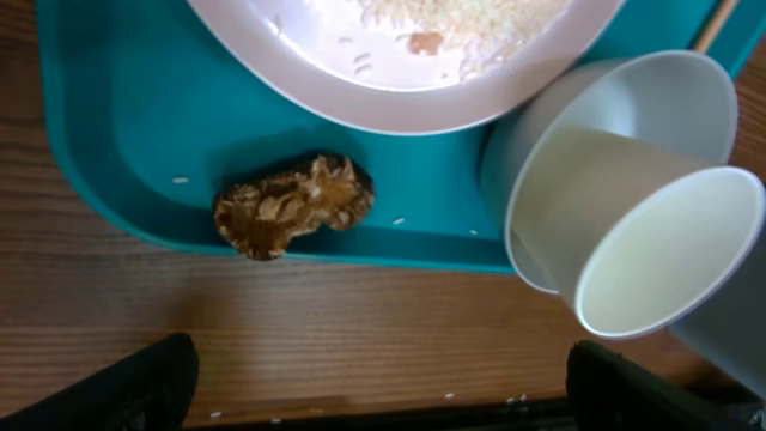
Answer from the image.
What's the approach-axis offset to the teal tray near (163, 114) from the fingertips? About 0.079m.
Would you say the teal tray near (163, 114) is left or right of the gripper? It's left for the teal tray near (163, 114).
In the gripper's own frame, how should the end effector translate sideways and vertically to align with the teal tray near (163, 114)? It's 0.084m to the left and 0.042m up.
